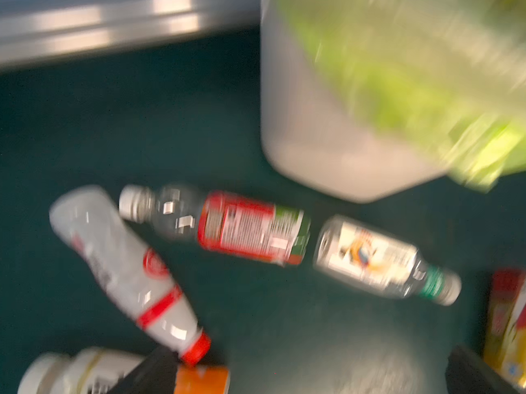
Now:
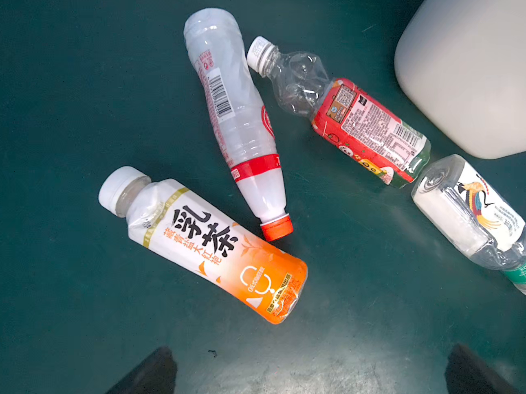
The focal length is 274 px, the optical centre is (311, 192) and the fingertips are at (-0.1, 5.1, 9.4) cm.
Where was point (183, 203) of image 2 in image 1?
[94, 375]
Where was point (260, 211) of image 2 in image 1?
[174, 344]
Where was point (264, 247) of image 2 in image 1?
[181, 380]
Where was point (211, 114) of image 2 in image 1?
[98, 282]
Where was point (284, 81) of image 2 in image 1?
[159, 223]
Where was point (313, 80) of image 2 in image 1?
[183, 214]
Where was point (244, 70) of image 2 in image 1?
[116, 228]
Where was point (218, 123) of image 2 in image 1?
[107, 290]
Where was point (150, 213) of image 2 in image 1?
out of view
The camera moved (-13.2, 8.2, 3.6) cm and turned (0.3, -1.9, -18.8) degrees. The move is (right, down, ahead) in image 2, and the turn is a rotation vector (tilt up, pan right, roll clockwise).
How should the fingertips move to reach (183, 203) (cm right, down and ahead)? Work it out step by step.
Match in image 1: (94, 375)
Lens distortion: small
With the camera's turn undone = (94, 375) rotated by (-0.3, 1.9, 18.8) degrees = (62, 296)
Shift in x = 62 - 183 = -121 px
Pixels from centre = 62 - 311 = -249 px
Depth = (focal length * move right - pixels from centre * move ahead) / shift = (274 * (-13.2) - (-249) * 3.6) / (-121) = (-3616.8 - (-896.4)) / (-121) = -2720.4 / (-121) = 22.5 cm
Right of the camera = (x - centre x) * depth / focal length = (183 - 311) * 22.5 / 274 = -10.5 cm
Down from the camera = (y - centre y) * depth / focal length = (203 - 192) * 22.5 / 274 = 0.9 cm
From the fingertips = (right, down, depth) - fingertips = (-10.5, 0.9, 22.5) - (-0.1, 5.1, 9.4) = (-10.4, -4.2, 13.1) cm
Between the fingers? no
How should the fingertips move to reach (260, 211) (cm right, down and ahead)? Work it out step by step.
Match in image 1: (174, 344)
Lens distortion: small
With the camera's turn undone = (174, 344) rotated by (-0.3, 1.9, 18.8) degrees = (144, 293)
Shift in x = 144 - 260 = -116 px
Pixels from centre = 144 - 311 = -167 px
Depth = (focal length * move right - pixels from centre * move ahead) / shift = (274 * (-13.2) - (-167) * 3.6) / (-116) = (-3616.8 - (-601.2)) / (-116) = -3015.6 / (-116) = 26.0 cm
Right of the camera ~ -4.8 cm
Down from the camera ~ 1.6 cm
From the fingertips = (right, down, depth) - fingertips = (-4.8, 1.6, 26.0) - (-0.1, 5.1, 9.4) = (-4.7, -3.5, 16.6) cm
Between the fingers? no
